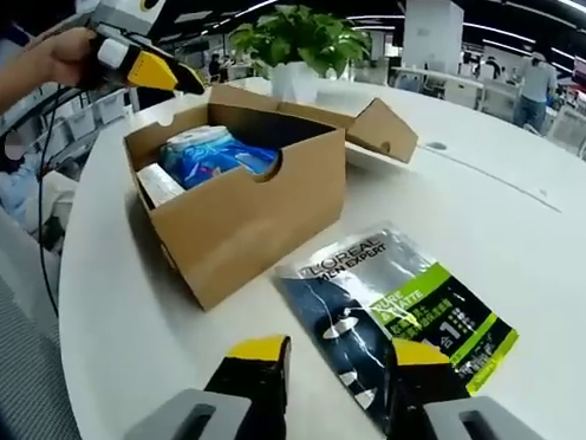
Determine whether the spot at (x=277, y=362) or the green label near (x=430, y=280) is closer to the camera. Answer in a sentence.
The spot at (x=277, y=362) is the nearer one.
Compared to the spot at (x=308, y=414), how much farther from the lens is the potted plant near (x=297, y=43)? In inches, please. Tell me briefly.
Something like 16.4 in.
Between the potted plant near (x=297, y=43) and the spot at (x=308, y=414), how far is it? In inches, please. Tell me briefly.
Estimated: 27.6 in.
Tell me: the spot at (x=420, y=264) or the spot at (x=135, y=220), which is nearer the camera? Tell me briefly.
The spot at (x=420, y=264), I think.
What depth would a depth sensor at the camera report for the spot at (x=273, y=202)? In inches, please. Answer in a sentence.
The depth is 6.8 in.
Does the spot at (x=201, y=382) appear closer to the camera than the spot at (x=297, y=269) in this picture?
yes
